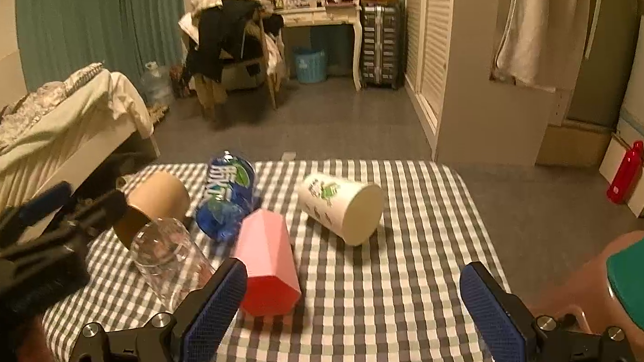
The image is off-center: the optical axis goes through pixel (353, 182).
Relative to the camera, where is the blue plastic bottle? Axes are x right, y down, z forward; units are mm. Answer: (-140, 8, 293)
